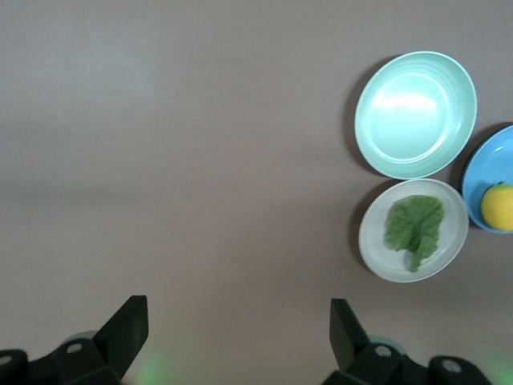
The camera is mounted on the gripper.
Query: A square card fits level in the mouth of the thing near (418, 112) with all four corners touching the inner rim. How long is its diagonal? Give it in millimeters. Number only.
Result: 187
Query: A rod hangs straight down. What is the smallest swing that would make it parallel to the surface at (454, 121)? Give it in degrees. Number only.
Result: 62
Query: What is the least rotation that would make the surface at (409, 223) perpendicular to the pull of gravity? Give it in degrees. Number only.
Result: 6
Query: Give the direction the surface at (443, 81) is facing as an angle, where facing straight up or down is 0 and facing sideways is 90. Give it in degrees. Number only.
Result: 26
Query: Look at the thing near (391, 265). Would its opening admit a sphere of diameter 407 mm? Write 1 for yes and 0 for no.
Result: 0
